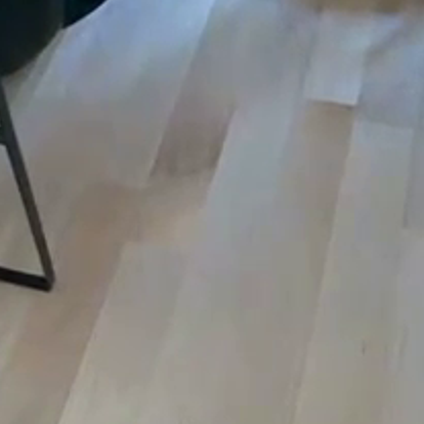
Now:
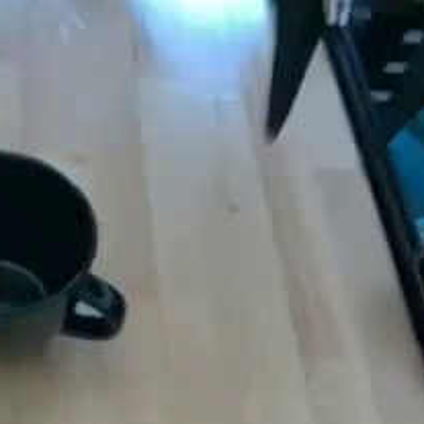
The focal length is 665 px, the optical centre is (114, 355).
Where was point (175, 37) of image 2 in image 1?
out of view
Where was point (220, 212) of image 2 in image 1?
out of view
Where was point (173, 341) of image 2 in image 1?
out of view
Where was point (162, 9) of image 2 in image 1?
out of view
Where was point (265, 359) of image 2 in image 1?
out of view
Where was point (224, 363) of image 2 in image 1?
out of view
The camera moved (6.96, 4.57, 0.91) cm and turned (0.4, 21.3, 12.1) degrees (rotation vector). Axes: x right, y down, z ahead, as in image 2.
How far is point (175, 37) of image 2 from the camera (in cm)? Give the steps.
Match in image 1: out of view, so can't triangulate
Estimated depth ≈ 60.0 cm
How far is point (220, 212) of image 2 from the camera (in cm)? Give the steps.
Match in image 1: out of view, so can't triangulate
Estimated depth ≈ 50.6 cm
